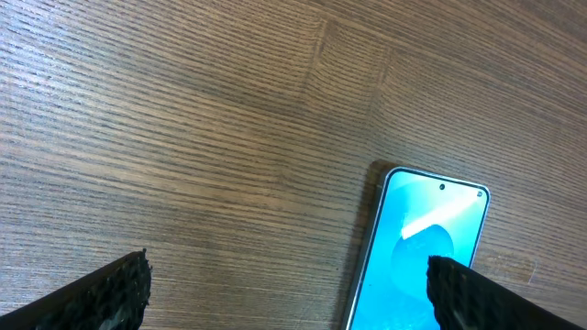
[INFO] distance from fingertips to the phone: 4 in
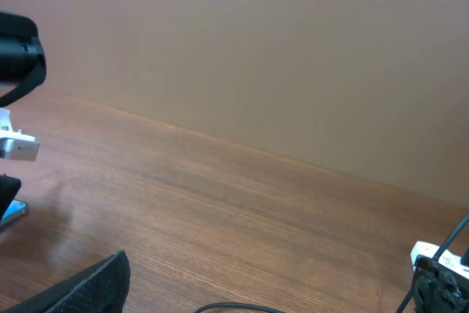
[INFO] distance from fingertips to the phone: 15 in
